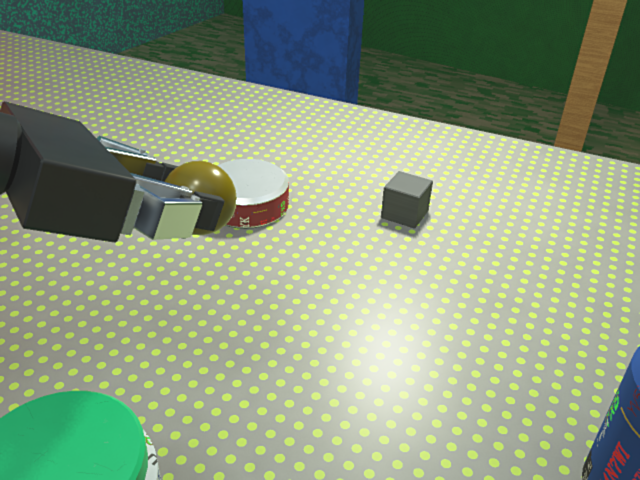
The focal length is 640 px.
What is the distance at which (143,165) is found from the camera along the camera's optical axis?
39.5 centimetres

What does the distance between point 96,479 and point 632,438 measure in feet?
0.894

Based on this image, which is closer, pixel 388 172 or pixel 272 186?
pixel 272 186

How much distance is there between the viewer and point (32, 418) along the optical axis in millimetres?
305

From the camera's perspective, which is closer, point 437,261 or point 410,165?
point 437,261

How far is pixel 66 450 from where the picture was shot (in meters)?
0.291

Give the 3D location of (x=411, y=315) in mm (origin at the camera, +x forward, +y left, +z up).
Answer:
(528, -76, -63)

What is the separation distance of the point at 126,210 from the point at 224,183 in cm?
8.2

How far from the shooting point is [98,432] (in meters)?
0.299

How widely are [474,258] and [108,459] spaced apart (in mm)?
397

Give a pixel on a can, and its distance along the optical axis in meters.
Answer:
(257,192), 0.610 meters

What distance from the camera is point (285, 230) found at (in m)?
0.621

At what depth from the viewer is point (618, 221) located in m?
0.650

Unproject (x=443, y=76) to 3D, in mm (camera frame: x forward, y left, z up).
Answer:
(3306, -642, 849)

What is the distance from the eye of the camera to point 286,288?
551mm

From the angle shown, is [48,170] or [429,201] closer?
[48,170]

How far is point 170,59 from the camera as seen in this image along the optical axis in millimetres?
3392

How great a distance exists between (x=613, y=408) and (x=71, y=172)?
31.7 centimetres
